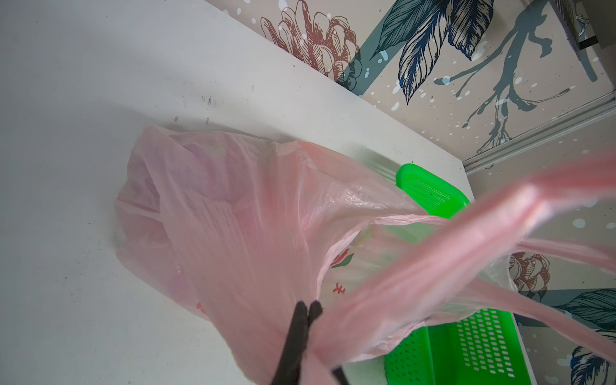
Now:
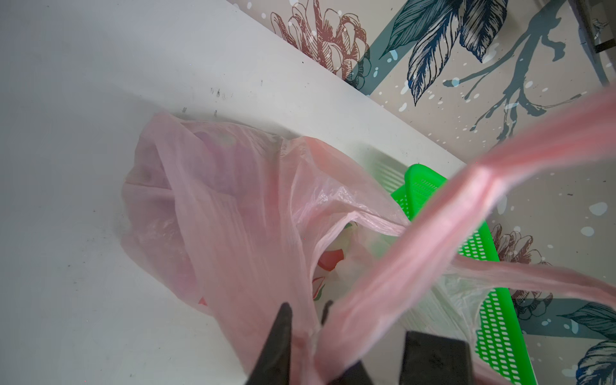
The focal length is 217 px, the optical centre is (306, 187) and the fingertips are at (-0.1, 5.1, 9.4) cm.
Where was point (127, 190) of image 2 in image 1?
[119, 204]
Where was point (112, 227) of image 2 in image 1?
[107, 239]
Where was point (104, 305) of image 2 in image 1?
[101, 314]
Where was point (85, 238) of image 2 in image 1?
[80, 250]
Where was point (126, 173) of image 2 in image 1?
[119, 186]
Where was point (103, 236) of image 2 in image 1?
[98, 247]
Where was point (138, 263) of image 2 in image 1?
[134, 272]
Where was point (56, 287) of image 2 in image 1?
[54, 298]
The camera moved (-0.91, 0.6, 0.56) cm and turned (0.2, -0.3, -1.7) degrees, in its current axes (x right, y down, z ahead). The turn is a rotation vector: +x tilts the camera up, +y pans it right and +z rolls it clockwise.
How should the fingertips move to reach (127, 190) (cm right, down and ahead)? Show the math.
Same point in image 1: (119, 204)
Lens distortion: small
Corrected for the turn = (119, 204) rotated by (-0.2, 0.3, 1.7) degrees = (120, 199)
Shift in y = 199 - 190 = 9 px, too small to triangulate
Depth by eye ≈ 22.0 cm
Right of the camera = (x - centre x) × depth / focal length = (127 - 306) × 22.0 / 217 = -18.1 cm
Down from the camera = (y - centre y) × depth / focal length = (190 - 187) × 22.0 / 217 = 0.3 cm
From the fingertips = (right, down, depth) - fingertips = (-18.1, 0.3, 22.0) - (-0.1, 5.1, 9.4) = (-18.0, -4.8, 12.6) cm
Between the fingers? no
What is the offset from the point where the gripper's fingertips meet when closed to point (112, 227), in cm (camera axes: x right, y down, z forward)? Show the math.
Same point in image 1: (107, 239)
Lens distortion: small
Corrected for the turn = (107, 239) rotated by (-0.2, 0.3, 1.7) degrees = (107, 234)
Shift in y = 234 - 227 = 7 px, too small to triangulate
Depth by eye ≈ 21.1 cm
Right of the camera ≈ -19.0 cm
Down from the camera ≈ 3.7 cm
From the fingertips = (right, down, depth) - fingertips = (-19.0, 3.7, 21.1) - (-0.1, 5.1, 9.4) = (-18.9, -1.4, 11.7) cm
Between the fingers? no
